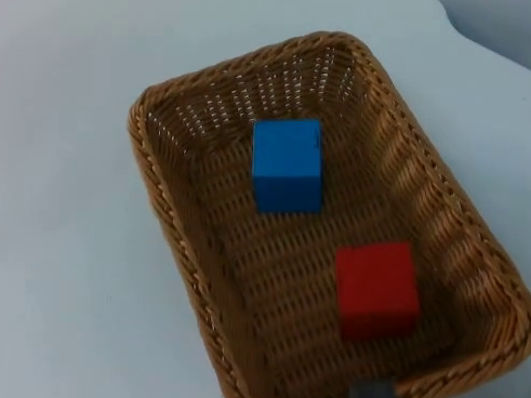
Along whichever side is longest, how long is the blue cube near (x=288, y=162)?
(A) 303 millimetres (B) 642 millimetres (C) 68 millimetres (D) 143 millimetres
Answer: C
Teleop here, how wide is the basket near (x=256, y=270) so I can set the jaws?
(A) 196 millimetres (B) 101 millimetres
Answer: A
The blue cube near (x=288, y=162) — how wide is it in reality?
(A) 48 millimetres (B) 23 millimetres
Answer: A
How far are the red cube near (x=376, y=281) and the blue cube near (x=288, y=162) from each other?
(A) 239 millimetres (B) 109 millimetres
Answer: B
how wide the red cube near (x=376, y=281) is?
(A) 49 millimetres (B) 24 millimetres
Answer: A
